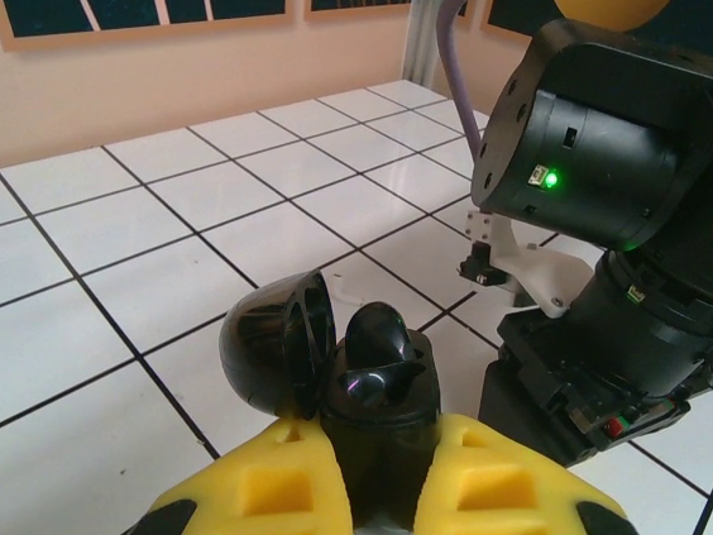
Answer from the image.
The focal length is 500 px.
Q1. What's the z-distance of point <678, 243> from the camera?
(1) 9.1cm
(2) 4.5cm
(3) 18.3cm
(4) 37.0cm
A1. 3

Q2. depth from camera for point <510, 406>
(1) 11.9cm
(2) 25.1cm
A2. 2

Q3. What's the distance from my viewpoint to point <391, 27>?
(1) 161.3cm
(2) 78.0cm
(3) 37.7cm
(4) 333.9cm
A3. 2

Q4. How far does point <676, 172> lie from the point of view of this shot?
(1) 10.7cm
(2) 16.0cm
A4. 2

